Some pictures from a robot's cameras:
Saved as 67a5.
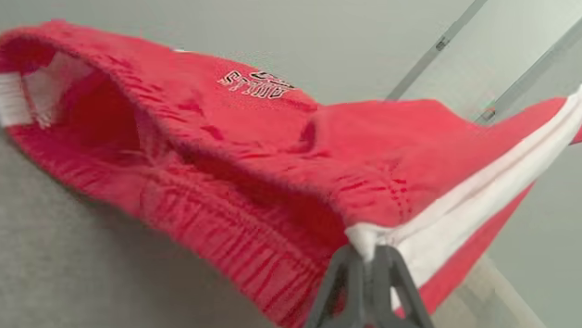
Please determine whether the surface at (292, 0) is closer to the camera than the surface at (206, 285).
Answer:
no
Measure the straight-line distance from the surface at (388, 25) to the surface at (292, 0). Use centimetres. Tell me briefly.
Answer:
roughly 25.8 cm
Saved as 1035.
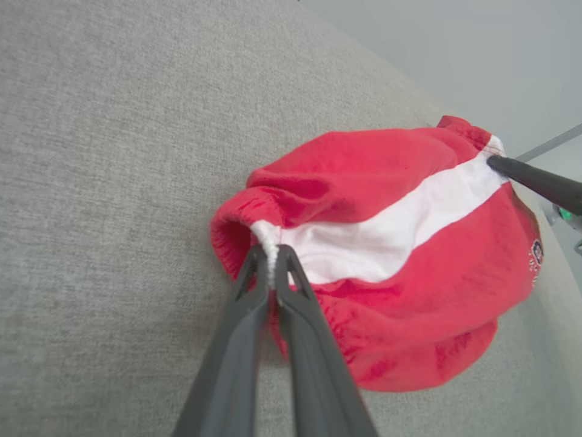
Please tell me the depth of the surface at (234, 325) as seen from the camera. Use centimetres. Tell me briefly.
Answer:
7.0 cm, roughly.
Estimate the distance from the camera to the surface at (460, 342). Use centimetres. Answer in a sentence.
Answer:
It's about 17.6 cm away.
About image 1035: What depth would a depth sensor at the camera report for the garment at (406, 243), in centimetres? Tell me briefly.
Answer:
14.5 cm.
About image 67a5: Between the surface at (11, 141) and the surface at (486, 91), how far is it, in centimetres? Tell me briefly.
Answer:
Straight line: 117.7 cm.
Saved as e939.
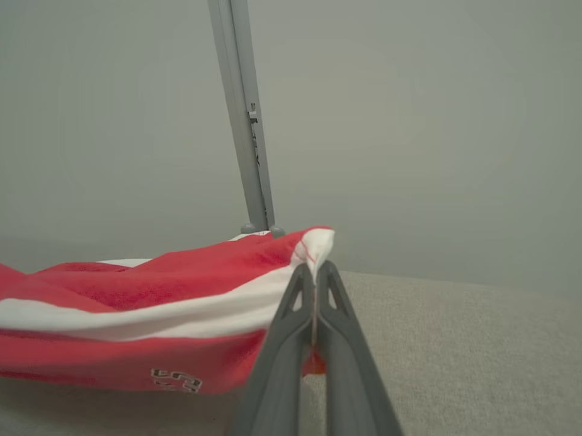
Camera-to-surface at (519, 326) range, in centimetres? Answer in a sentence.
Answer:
It's roughly 25.3 cm from the lens.
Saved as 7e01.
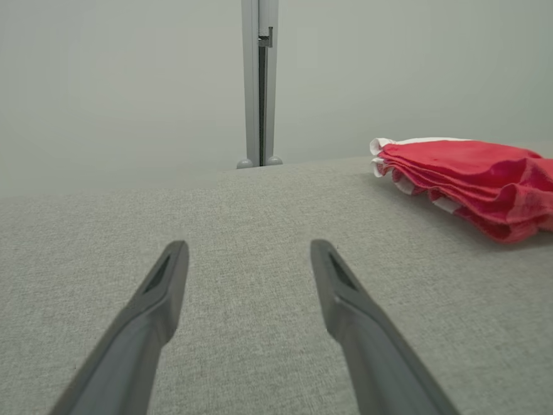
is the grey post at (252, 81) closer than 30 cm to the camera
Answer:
no
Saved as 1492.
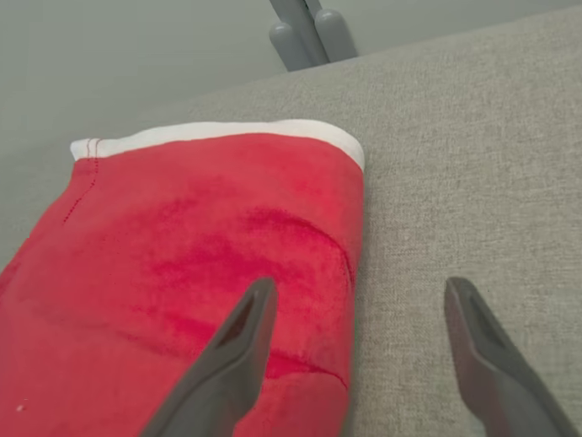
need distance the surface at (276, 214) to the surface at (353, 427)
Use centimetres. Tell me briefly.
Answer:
Around 7.7 cm.
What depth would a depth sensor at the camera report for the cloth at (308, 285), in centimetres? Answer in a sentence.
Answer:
I'd estimate 13.7 cm.
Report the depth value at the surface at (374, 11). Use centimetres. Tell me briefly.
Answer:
57.0 cm or so.
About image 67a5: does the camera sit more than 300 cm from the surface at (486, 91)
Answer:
no
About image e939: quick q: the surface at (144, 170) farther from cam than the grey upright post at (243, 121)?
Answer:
yes
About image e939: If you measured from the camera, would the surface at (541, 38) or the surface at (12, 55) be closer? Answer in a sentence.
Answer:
The surface at (541, 38) is in front.
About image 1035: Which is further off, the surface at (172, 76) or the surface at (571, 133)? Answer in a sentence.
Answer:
I think the surface at (571, 133).
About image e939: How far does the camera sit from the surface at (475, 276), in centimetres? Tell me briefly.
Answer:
62.5 cm or so.
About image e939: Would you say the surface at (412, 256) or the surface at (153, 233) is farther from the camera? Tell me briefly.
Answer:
the surface at (153, 233)
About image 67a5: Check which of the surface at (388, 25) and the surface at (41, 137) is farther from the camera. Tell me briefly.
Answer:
Looks like the surface at (388, 25).
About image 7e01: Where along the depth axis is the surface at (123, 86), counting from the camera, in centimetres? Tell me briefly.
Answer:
59.4 cm.
